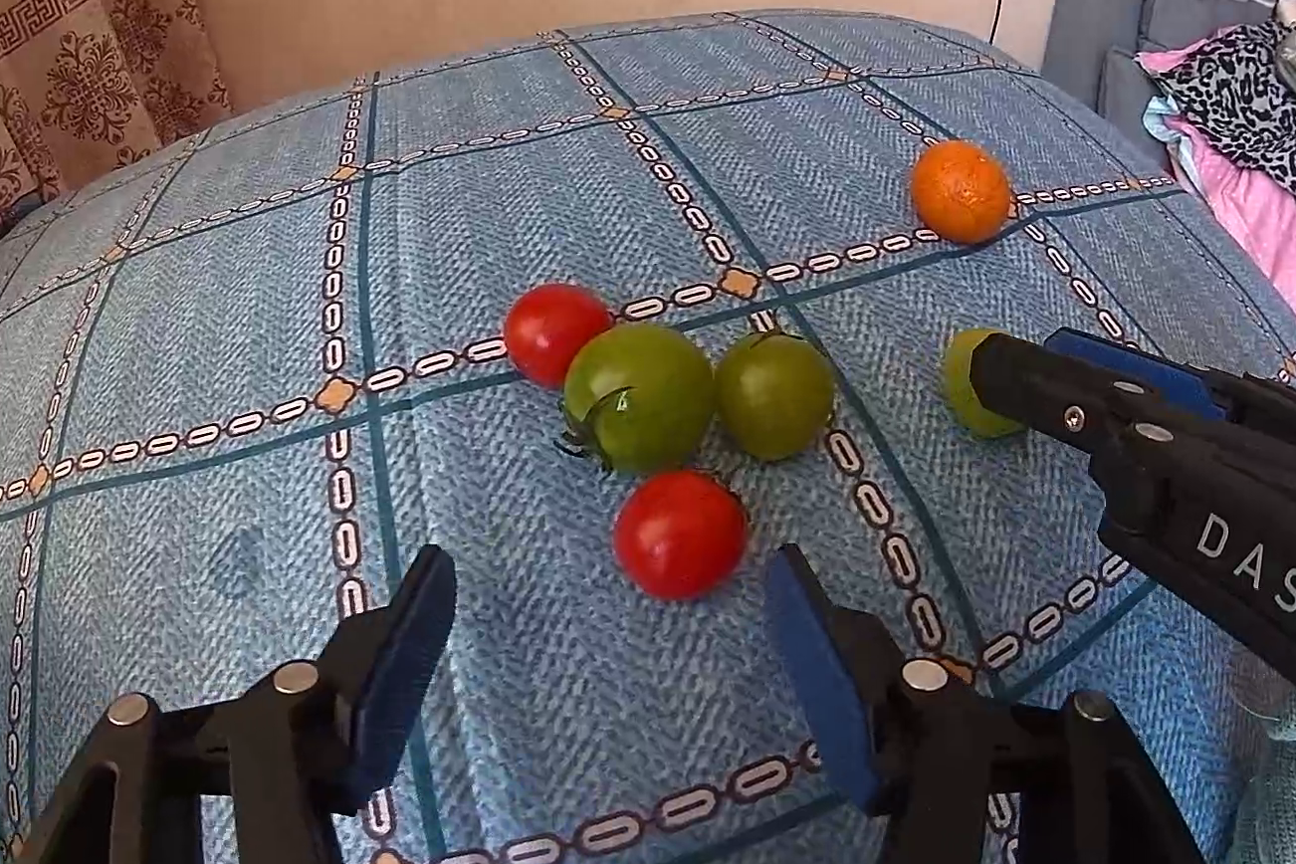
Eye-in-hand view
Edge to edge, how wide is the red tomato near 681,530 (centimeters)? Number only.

2.6

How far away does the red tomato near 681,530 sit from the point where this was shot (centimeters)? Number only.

11.6

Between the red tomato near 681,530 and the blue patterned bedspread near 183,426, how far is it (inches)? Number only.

6.1

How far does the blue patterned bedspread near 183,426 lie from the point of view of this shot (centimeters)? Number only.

16.0

